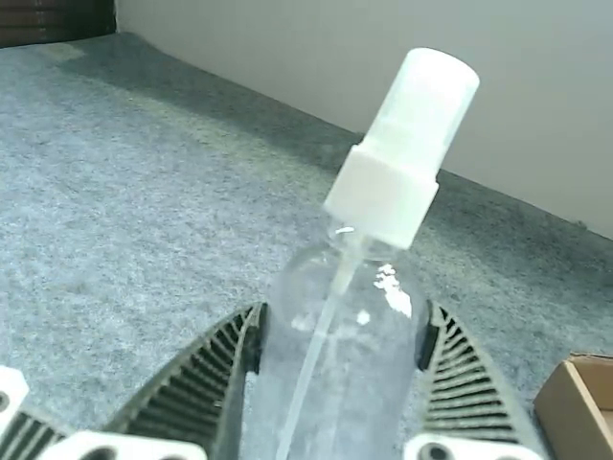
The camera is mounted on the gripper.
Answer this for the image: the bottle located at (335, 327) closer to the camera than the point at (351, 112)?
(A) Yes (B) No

(A)

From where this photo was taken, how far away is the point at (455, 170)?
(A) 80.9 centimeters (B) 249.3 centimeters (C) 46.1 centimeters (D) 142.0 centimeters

(C)

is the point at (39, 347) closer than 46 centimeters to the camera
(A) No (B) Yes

(B)

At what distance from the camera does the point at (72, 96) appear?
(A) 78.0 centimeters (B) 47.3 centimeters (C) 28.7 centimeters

(B)

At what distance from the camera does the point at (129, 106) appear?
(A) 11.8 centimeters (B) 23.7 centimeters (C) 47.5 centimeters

(C)

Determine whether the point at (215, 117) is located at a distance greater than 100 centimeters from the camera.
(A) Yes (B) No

(B)

